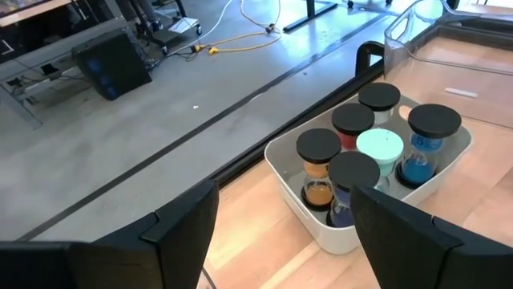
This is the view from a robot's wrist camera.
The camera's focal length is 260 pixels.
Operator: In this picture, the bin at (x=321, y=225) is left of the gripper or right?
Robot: right
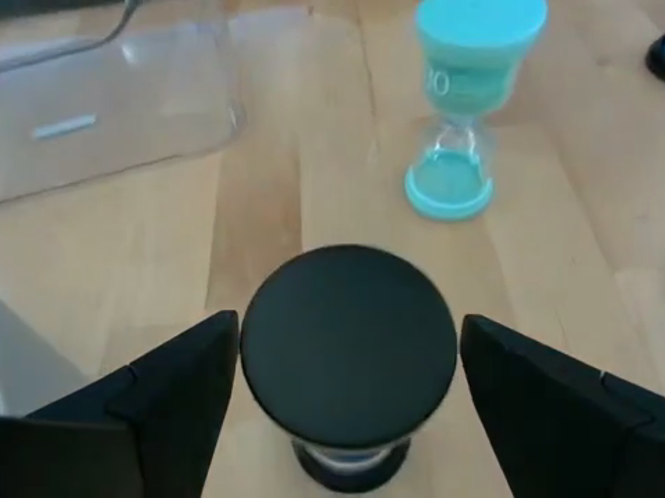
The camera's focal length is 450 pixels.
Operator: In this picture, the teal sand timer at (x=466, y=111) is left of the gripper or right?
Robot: right
